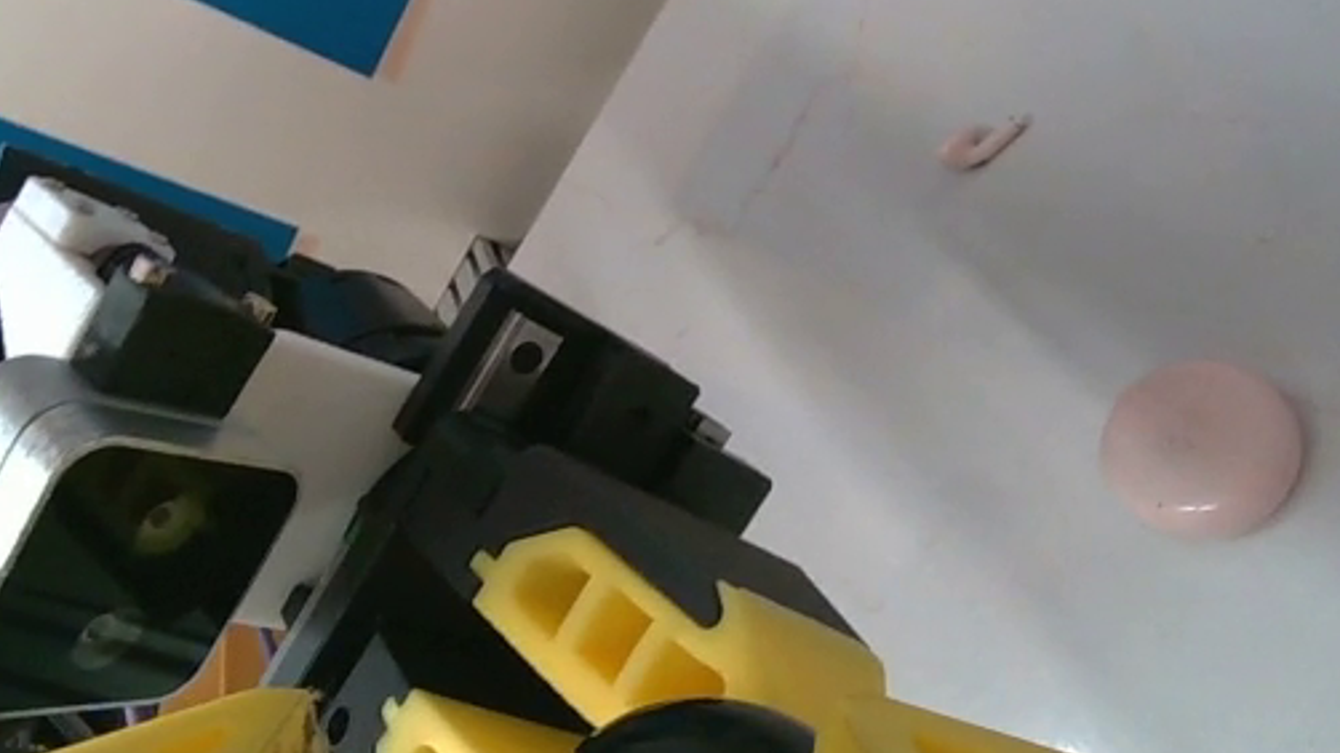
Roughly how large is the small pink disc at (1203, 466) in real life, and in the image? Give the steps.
True size ≈ 4.7 cm
Endpoints: (1203, 361), (1203, 538)
Size in pixels = 538 − 361 = 177 px
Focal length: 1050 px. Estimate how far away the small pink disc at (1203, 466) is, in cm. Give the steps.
Depth = focal length × true size ÷ size in pixels = 1050 × 4.7 ÷ 177 = 27.9 cm
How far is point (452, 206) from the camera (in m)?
0.776
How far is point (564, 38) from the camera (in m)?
0.723
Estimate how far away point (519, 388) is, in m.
0.178
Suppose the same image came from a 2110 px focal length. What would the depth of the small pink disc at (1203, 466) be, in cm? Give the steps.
Depth = focal length × true size ÷ size in pixels = 2110 × 4.7 ÷ 177 = 56.0 cm
